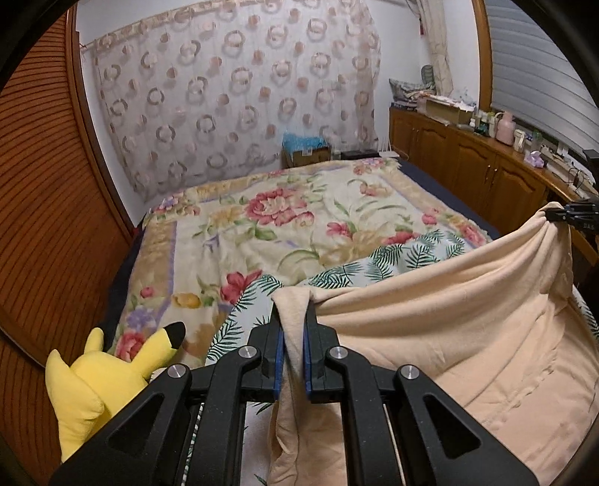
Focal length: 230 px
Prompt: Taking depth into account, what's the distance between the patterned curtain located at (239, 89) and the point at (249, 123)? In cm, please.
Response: approximately 27.6 centimetres

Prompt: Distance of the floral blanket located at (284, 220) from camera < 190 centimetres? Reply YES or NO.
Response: YES

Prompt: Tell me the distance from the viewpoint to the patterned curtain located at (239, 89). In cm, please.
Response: approximately 129.7 centimetres

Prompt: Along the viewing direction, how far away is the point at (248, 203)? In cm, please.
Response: approximately 94.6 centimetres

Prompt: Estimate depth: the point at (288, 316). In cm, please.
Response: approximately 10.2 centimetres

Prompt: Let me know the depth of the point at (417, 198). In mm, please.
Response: approximately 878 millimetres

